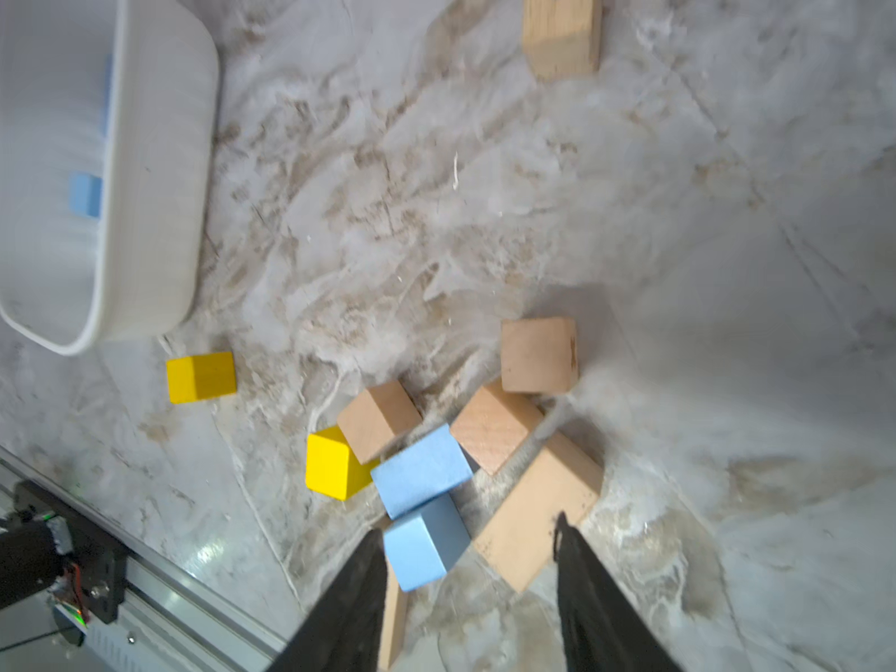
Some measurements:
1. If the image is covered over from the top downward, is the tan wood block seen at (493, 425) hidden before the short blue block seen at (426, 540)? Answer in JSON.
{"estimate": "yes"}
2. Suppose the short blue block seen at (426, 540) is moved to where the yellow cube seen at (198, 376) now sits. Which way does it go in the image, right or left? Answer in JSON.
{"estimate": "left"}
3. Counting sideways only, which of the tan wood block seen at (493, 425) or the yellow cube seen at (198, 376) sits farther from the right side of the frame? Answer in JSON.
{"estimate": "the yellow cube"}
